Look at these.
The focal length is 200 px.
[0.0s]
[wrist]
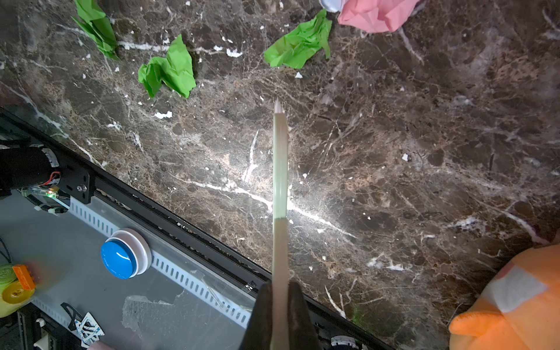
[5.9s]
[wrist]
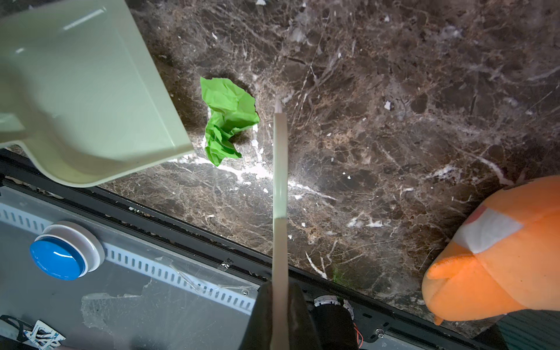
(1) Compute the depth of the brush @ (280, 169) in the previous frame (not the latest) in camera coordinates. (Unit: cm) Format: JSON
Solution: {"value_cm": 9}
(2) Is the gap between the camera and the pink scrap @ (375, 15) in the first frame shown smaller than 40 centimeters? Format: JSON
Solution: {"value": true}
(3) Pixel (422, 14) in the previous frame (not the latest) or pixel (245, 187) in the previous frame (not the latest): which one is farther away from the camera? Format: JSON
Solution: {"value": "pixel (245, 187) in the previous frame (not the latest)"}
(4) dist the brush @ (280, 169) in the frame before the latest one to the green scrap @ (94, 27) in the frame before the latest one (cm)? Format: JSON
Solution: {"value_cm": 35}
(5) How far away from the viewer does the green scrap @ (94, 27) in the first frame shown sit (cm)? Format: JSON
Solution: {"value_cm": 26}
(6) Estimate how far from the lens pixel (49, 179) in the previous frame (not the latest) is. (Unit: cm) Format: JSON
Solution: {"value_cm": 36}
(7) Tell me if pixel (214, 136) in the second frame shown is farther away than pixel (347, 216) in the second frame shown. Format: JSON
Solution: {"value": false}
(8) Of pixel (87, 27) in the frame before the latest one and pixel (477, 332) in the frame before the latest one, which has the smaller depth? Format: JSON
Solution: {"value": "pixel (477, 332) in the frame before the latest one"}
